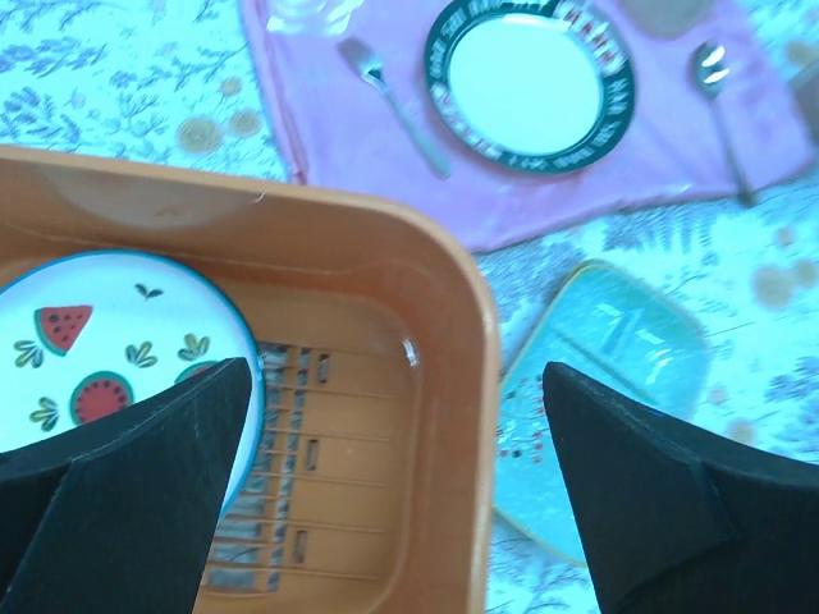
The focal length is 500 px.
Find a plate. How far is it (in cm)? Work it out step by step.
Location: (530, 79)
Opposite edges: (428, 86), (635, 86)
Span in the image = 635 - 428 = 207 px
Actual span: about 19.6 cm
Distance = focal length * actual span / span in the image = 500 * 19.6 / 207 = 47.3 cm
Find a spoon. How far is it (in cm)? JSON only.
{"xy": [709, 73], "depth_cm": 48.1}
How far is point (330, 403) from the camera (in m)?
0.378
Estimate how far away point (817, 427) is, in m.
0.437
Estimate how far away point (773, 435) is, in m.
0.431
